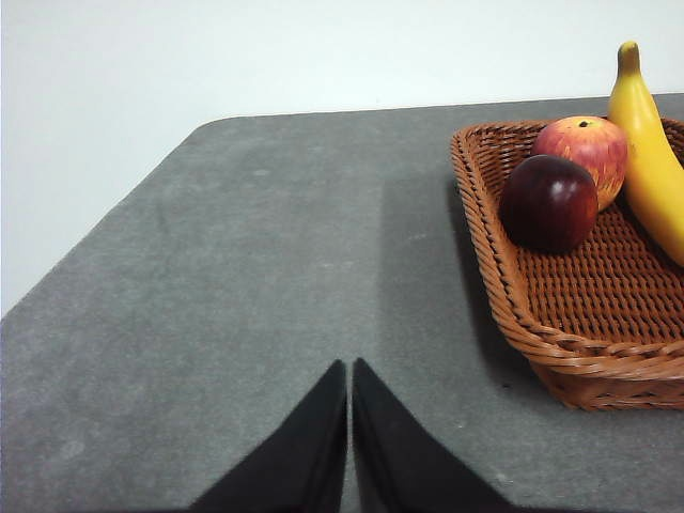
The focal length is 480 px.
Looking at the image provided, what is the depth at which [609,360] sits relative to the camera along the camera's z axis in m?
0.197

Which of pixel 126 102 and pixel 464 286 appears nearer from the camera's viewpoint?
pixel 464 286

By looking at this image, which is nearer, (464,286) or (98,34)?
(464,286)

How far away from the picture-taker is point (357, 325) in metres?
0.313

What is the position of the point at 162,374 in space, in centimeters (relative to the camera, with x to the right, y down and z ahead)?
(-11.1, 7.0, 28.8)

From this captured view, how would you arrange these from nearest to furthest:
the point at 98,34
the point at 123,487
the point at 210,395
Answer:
the point at 123,487 → the point at 210,395 → the point at 98,34

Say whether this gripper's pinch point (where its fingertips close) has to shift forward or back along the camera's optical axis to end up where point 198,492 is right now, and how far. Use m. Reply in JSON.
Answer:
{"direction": "forward", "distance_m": 0.101}

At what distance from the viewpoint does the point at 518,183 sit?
0.333 metres

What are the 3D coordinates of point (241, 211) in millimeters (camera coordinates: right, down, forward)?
(-104, -44, 461)

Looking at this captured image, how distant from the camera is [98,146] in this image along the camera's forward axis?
0.745 meters

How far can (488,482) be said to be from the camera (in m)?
0.218

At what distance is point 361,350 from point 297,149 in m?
0.369

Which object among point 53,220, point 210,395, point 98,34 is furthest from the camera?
point 53,220

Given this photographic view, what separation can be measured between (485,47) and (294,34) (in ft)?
0.842

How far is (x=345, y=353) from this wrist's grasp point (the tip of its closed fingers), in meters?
0.172

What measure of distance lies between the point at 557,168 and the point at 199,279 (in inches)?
10.52

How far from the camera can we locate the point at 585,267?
32.8 centimetres

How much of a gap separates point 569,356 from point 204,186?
415 millimetres

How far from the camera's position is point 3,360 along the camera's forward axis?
1.013 feet

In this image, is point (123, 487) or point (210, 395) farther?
point (210, 395)

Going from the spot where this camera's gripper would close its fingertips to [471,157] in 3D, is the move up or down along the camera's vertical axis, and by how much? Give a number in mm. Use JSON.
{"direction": "up", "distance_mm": 112}

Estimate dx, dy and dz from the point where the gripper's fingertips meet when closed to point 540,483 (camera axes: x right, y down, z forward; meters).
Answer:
(0.083, 0.071, 0.093)

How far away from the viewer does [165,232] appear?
1.427ft

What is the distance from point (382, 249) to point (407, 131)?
28.2cm

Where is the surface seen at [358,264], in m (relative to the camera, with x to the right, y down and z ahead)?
(0.007, 0.006, 0.372)

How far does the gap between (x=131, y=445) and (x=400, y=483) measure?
22.2cm

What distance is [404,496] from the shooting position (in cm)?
6.9
